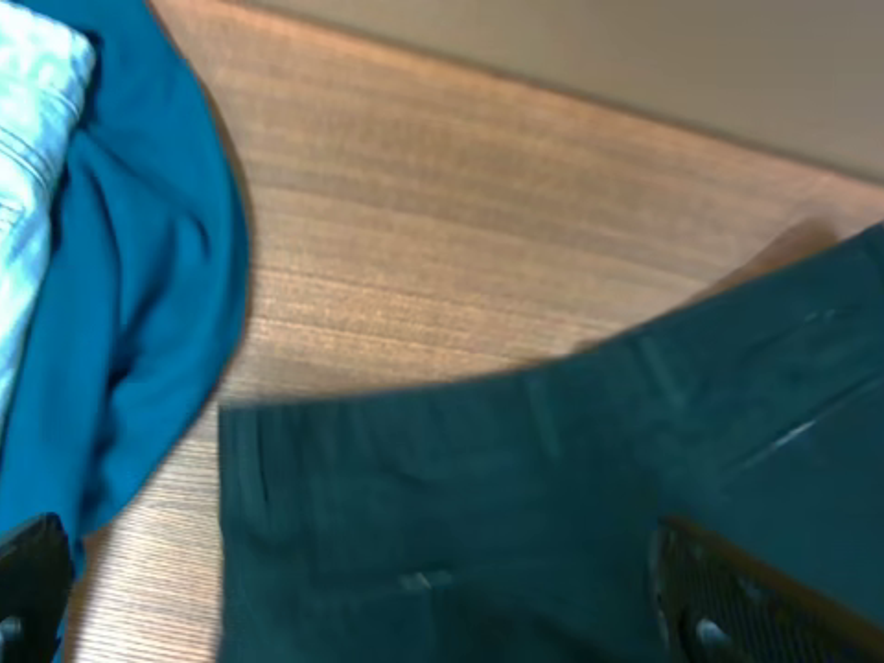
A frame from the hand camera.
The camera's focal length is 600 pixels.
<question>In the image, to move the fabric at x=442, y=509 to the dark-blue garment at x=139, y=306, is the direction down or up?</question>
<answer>up</answer>
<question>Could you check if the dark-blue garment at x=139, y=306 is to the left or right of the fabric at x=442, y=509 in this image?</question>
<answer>left</answer>
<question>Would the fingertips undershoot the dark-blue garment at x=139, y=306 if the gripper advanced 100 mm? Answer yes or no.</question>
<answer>yes</answer>
